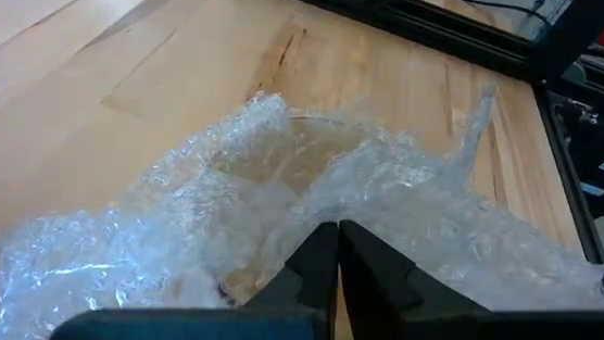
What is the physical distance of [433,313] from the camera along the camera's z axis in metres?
0.055

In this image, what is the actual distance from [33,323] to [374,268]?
0.573 feet

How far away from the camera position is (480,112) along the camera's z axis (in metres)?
0.383

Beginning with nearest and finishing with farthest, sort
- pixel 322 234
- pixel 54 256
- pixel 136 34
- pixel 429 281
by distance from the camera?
1. pixel 429 281
2. pixel 322 234
3. pixel 54 256
4. pixel 136 34

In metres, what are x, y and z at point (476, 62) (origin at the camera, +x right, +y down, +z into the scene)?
(0.225, -0.138, 0.449)

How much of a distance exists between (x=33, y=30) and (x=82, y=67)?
59 millimetres

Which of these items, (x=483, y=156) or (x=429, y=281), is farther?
(x=483, y=156)

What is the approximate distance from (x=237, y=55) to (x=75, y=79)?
0.451 feet

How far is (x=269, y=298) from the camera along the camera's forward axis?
0.060 m

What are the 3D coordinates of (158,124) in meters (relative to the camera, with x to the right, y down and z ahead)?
(-0.107, -0.034, 0.264)

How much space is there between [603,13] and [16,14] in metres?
0.578

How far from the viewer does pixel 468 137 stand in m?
0.349

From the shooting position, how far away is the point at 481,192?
0.990 ft

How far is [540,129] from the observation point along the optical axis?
0.392m

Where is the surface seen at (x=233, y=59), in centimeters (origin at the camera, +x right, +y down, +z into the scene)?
(-6.5, -10.5, 33.5)

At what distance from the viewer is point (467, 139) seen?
0.346 meters

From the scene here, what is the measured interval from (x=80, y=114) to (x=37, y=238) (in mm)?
101

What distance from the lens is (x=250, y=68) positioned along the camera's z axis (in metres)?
0.332

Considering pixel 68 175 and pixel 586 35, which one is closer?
pixel 68 175

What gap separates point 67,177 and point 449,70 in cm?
40.6

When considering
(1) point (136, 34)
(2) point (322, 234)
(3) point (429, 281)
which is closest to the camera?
(3) point (429, 281)

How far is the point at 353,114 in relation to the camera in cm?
32.7

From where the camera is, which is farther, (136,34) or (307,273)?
(136,34)
